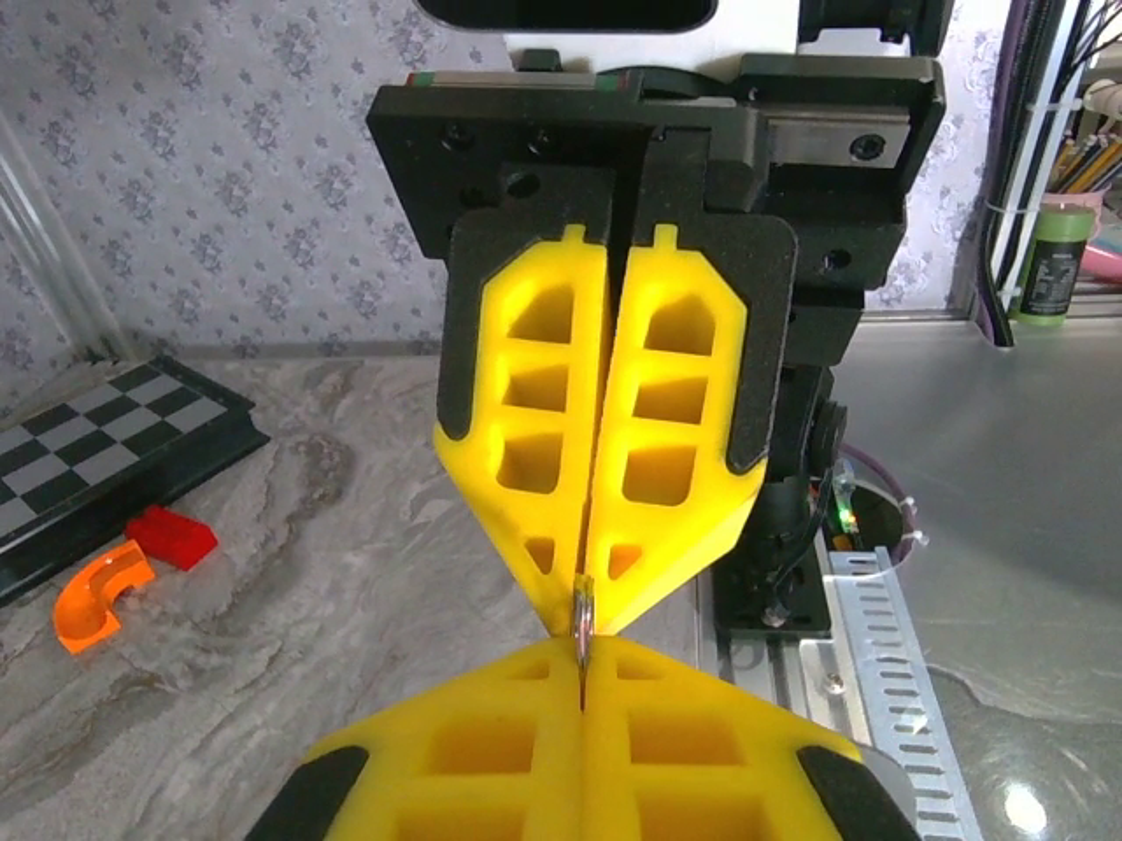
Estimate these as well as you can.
**I need to know whether the red block at (169, 535) is too wide for fingers that open to 2.8 in. Is it?**
Nope.

**Relative to the chessboard at (146, 437), how far left/right, up/down and forward/back is the red block at (169, 535), using the camera's directions? Measure in inches.**
Right: 2.4 in, then down: 2.9 in, then back: 2.8 in.

